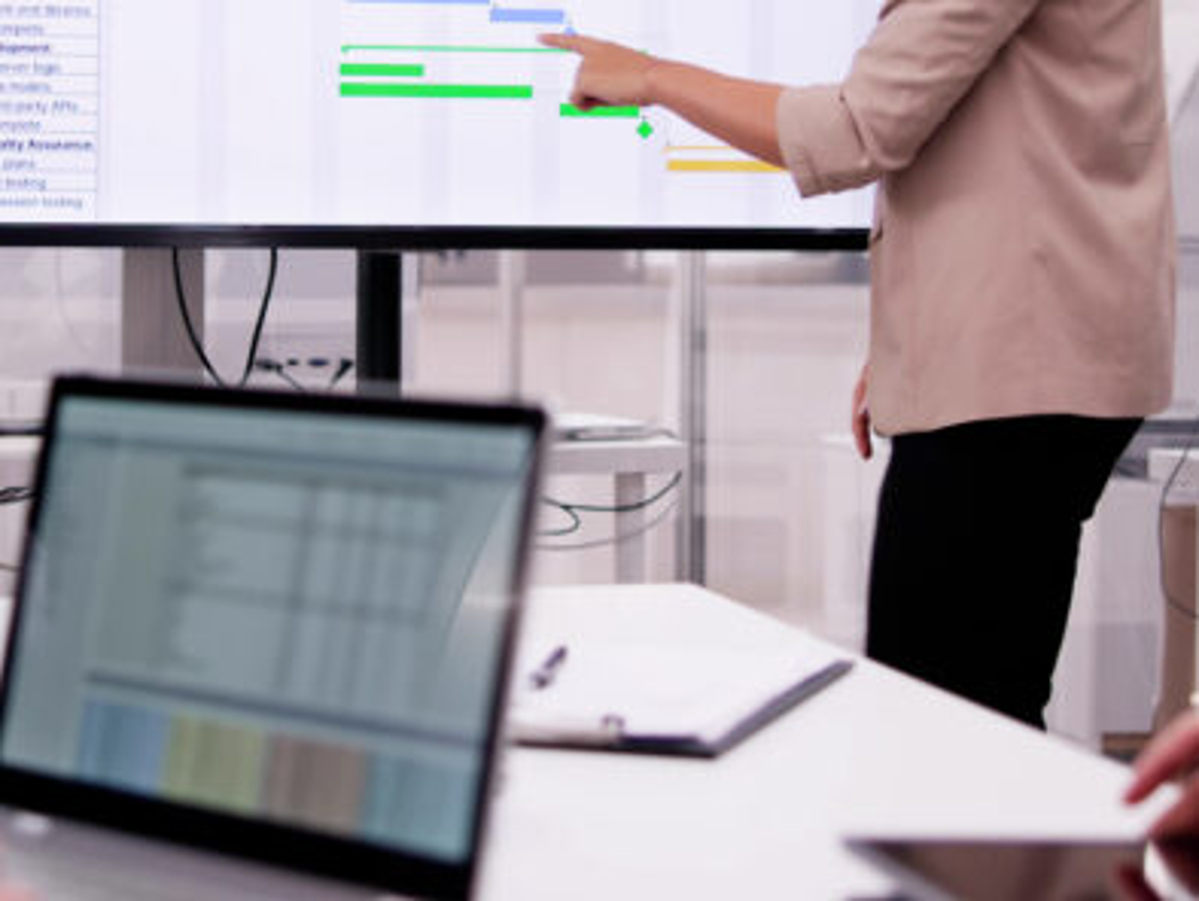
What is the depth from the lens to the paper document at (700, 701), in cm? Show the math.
Opposite edges: (522, 672), (841, 679)
Actual span parallel to the image plane: about 19.6 cm
Span in pixels = sqrt((841 - 522)^2 + (679 - 672)^2) = 319 px
Focal length: about 2270 px
Depth = focal length * actual span / span in pixels = 2270 * 19.6 / 319 = 139.5 cm
